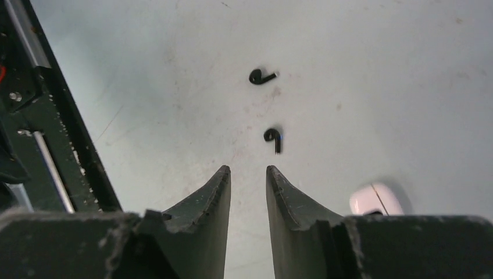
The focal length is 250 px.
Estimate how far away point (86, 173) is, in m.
0.367
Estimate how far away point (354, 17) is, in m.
0.263
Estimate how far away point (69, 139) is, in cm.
37.0
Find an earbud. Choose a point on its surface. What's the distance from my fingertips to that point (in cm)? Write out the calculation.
Where the fingertips would meet: pixel (247, 170), depth: about 14.9 cm
Earbud: pixel (256, 78), depth: about 28.8 cm
Forward = object depth - fingertip depth = 28.8 - 14.9 = 13.9 cm
Right of the fingertips: about 0.9 cm
Down from the fingertips: about -8.8 cm
Distance = sqrt(forward^2 + right^2 + down^2) = sqrt(13.9^2 + 0.9^2 + (-8.8)^2) = 16.5 cm
